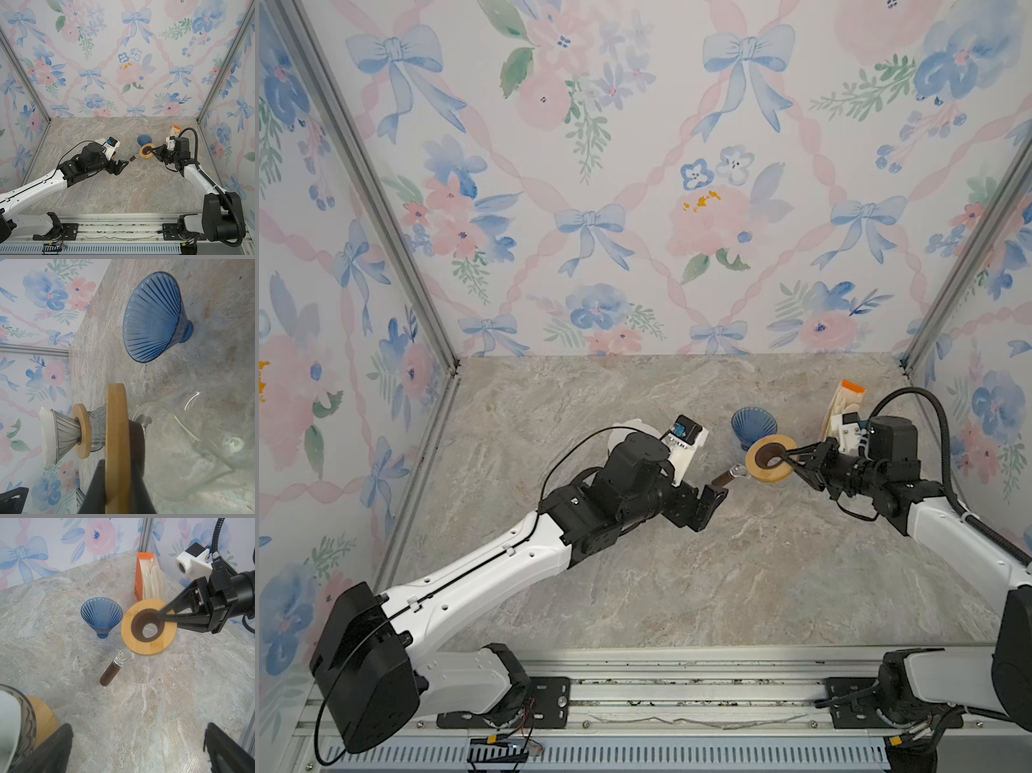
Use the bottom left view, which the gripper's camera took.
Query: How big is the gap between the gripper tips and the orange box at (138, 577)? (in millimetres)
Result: About 428mm
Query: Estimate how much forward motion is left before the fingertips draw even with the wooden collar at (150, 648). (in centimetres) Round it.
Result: About 15cm
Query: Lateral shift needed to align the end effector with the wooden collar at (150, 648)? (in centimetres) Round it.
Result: 2cm right
